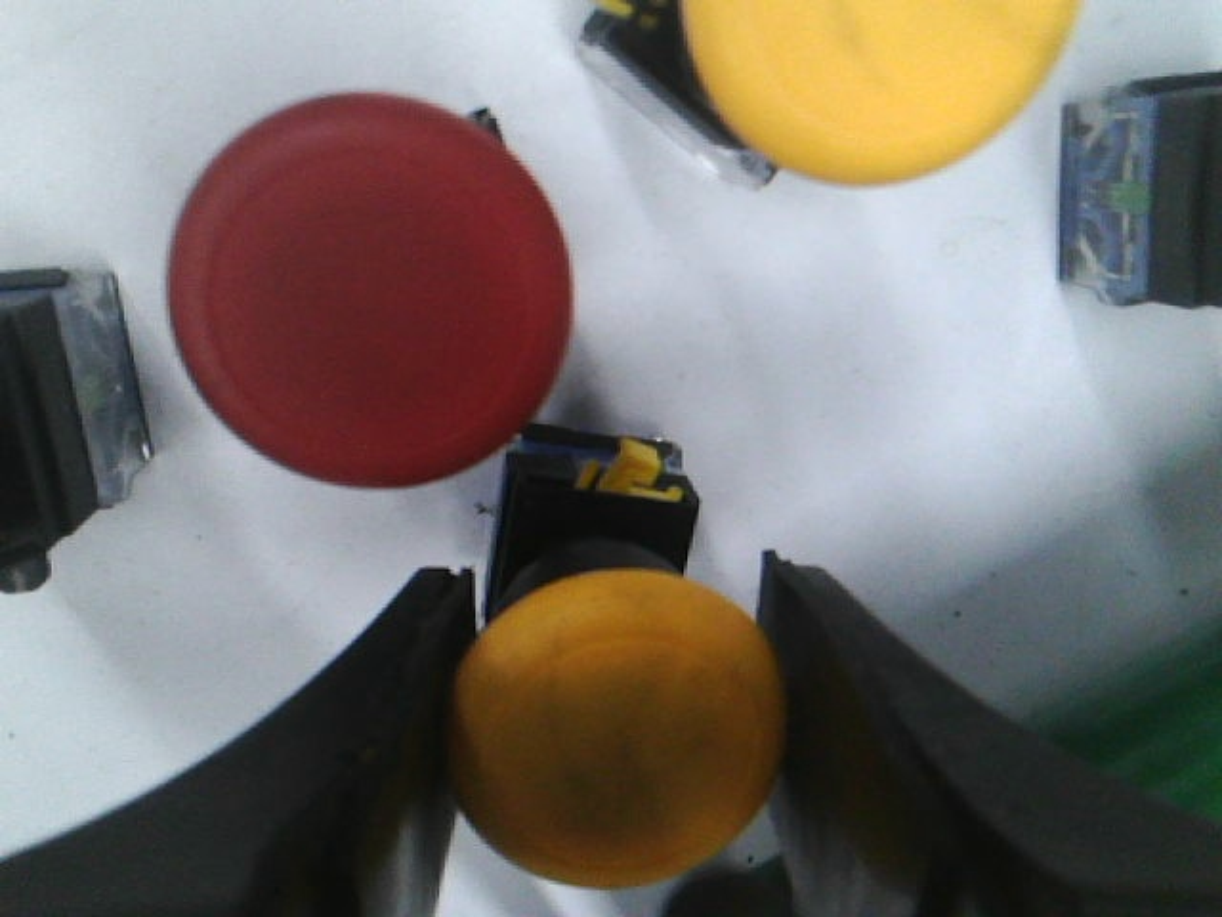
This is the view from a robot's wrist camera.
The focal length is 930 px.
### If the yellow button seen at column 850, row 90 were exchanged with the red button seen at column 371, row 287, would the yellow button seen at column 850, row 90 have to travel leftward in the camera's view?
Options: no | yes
yes

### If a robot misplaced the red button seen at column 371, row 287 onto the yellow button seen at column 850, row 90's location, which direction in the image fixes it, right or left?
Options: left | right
left

